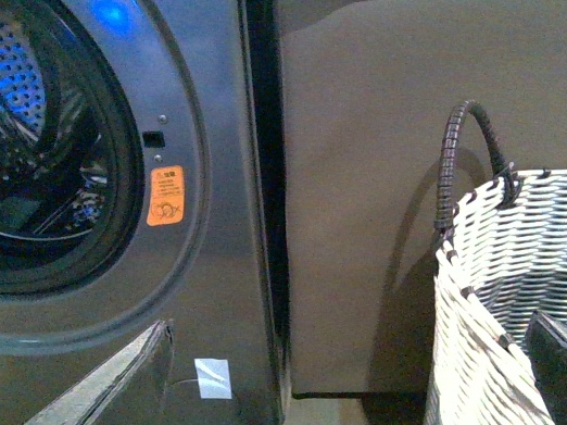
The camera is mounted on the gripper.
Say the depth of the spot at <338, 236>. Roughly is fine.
Estimated at 46 cm.
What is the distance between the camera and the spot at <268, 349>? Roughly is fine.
Looks like 53 cm.
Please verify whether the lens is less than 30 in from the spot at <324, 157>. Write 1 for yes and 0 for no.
1
